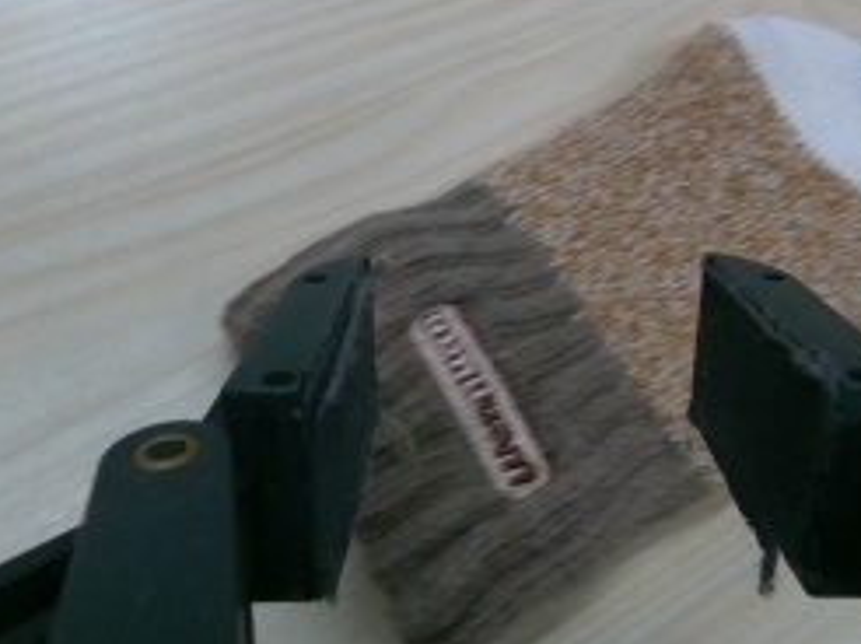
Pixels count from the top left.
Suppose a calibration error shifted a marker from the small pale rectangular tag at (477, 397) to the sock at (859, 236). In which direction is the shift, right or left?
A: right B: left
A
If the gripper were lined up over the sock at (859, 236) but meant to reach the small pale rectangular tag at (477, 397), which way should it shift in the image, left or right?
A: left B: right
A
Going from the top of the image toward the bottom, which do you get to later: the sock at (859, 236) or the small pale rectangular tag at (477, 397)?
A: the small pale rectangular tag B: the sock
A
